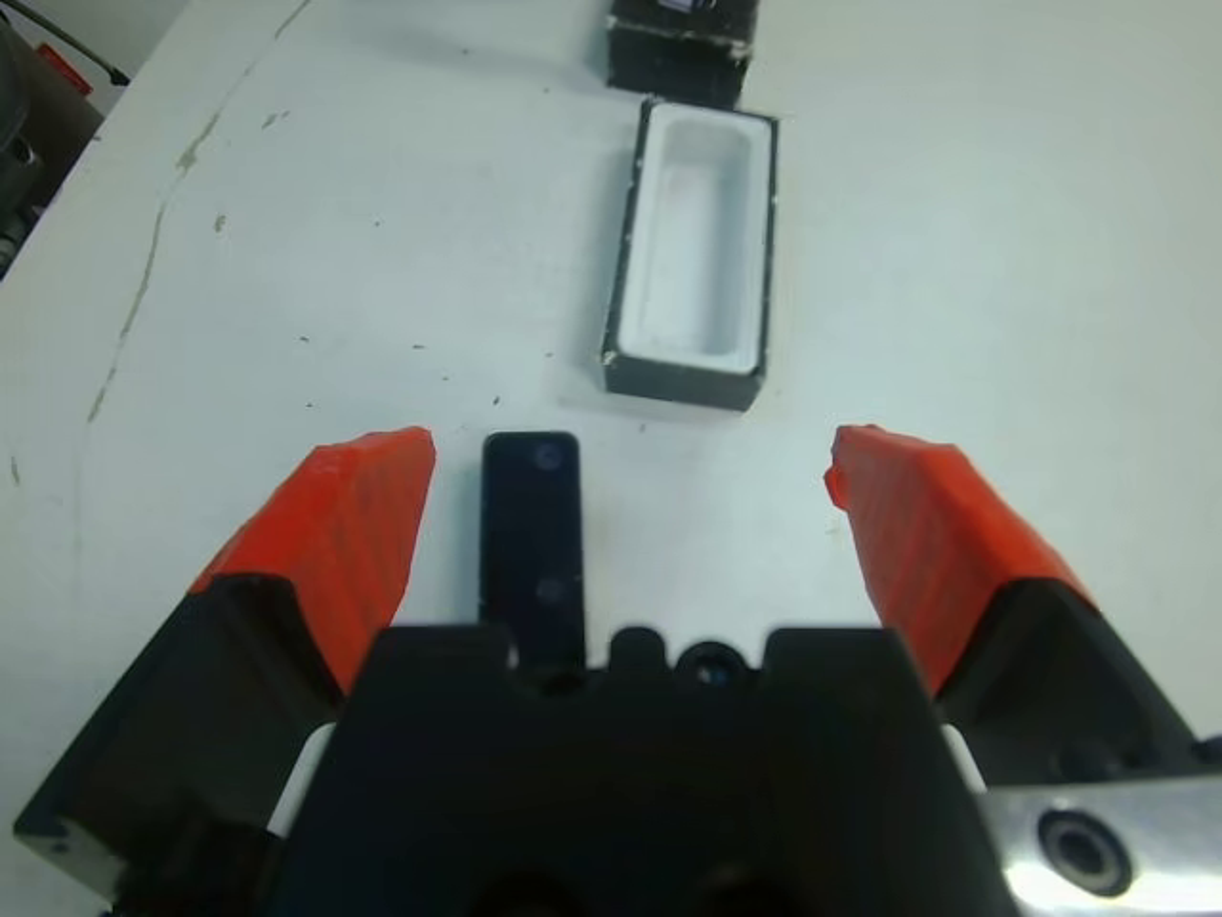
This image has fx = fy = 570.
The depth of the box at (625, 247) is 7.1 inches.
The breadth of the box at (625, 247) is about 1.9 inches.
